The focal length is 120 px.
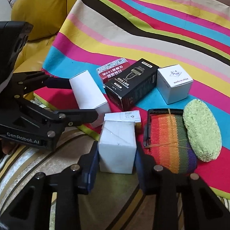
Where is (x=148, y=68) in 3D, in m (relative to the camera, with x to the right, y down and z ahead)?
(0.049, -0.068, 0.168)

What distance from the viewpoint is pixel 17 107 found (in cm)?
9.2

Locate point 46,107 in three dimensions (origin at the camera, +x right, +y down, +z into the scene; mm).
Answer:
(-143, -16, 229)

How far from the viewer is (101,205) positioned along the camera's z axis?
3.47 inches

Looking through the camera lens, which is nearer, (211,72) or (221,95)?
(221,95)

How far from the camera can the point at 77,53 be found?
0.963ft

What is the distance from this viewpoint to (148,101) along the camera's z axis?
0.19 m

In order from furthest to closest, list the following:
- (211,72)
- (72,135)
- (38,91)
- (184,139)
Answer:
(38,91) > (211,72) > (72,135) > (184,139)

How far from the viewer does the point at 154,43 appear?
0.893 feet

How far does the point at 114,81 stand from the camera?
16.7 centimetres

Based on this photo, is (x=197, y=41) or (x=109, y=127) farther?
(x=197, y=41)

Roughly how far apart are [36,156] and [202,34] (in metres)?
0.55

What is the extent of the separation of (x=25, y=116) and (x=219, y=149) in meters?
0.21

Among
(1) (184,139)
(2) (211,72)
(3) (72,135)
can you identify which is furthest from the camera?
(2) (211,72)

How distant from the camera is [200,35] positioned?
28.0 centimetres

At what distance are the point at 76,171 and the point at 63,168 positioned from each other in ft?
0.17

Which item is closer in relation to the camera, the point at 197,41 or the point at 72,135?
the point at 72,135

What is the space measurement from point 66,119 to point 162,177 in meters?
0.10

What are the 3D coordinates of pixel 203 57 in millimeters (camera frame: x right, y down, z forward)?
(218, -140, 220)

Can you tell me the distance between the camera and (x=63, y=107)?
0.693ft

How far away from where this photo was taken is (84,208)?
84 mm

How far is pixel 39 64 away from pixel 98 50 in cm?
18.7

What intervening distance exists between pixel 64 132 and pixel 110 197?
0.347 feet
